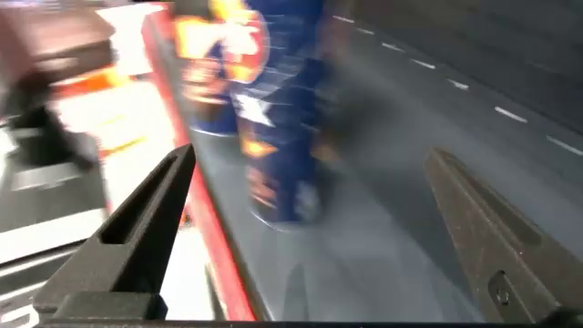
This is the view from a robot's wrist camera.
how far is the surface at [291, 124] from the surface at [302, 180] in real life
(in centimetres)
5.3 centimetres.
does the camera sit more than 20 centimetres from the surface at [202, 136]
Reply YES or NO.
YES.
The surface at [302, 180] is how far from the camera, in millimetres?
232 millimetres.
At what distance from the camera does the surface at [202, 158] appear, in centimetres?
33.2 centimetres.
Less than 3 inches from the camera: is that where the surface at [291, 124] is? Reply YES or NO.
NO.
